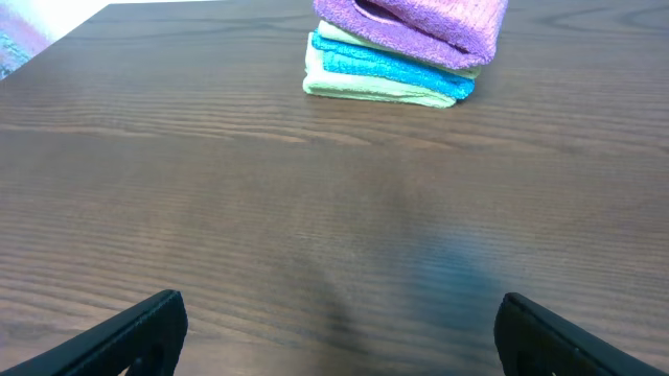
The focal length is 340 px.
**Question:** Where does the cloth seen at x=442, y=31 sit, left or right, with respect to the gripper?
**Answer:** Right.

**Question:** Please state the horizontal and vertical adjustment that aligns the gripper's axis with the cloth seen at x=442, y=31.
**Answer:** Right: 0.087 m / up: 0.066 m.

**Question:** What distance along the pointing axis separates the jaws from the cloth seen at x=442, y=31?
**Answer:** 0.234 m.

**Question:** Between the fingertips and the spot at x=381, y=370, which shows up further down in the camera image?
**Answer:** The spot at x=381, y=370.

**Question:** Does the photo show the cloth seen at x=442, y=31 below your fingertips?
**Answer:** No.

